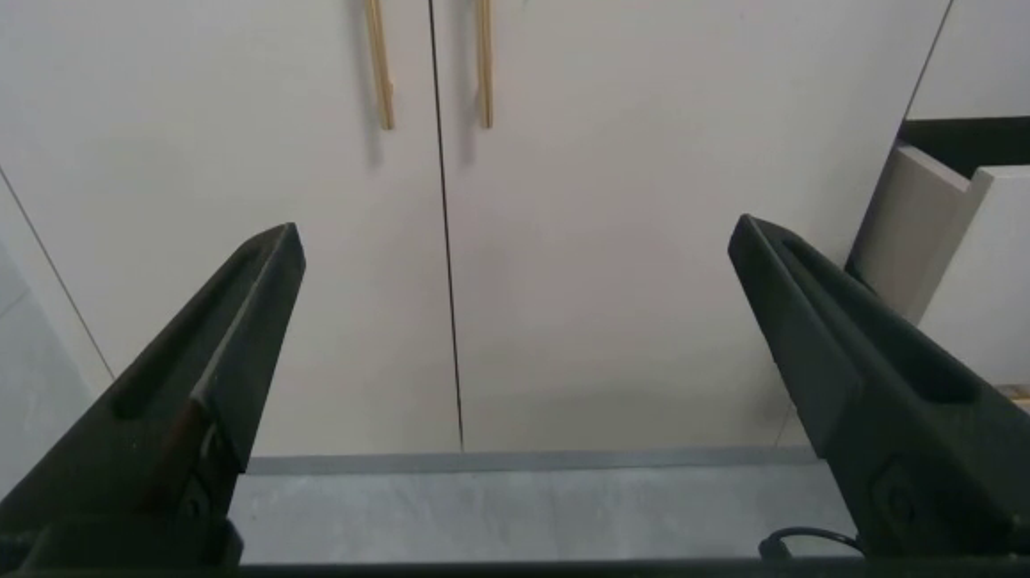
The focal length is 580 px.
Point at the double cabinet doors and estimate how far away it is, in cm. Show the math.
Pixel: (621, 205)
Edges: (16, 196), (869, 196)
Span in the image = 869 - 16 = 853 px
True span ~ 75.0 cm
Depth = focal length * true span / span in the image = 580 * 75.0 / 853 = 51.0 cm
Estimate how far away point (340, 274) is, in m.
0.553
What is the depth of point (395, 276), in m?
0.555
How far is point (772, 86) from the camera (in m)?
0.454
